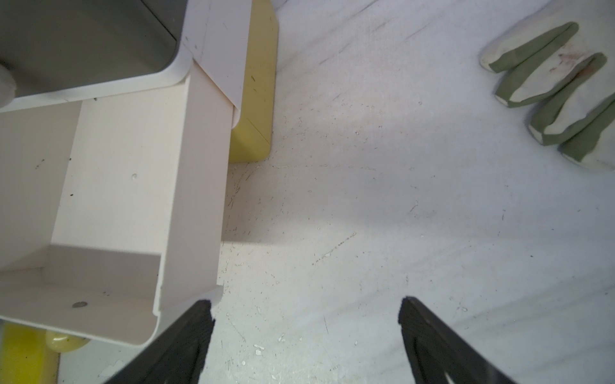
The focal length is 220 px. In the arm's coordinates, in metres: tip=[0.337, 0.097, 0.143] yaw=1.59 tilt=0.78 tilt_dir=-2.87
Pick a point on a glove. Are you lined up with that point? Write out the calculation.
Glove: at (556, 51)
Where the gripper would land if it went straight down: (335, 279)
Offset right in the image ~ 0.221 m
Offset up in the image ~ 0.200 m
Image right, in the arm's axes = (cos(yaw), sin(yaw)) = (cos(1.59), sin(1.59)) = (-0.019, 1.000)
Image up, in the arm's axes = (-sin(yaw), cos(yaw)) = (-1.000, -0.019)
Move = offset right * image right + offset up * image up = 0.221 * (-0.019, 1.000) + 0.200 * (-1.000, -0.019) = (-0.204, 0.217) m
Goal = tip + move = (0.337, 0.097) + (-0.204, 0.217) = (0.133, 0.314) m
Distance to move = sqrt((-0.204)**2 + 0.217**2) = 0.298 m
Lined up (within 0.02 m)? 0.298 >= 0.02, so no
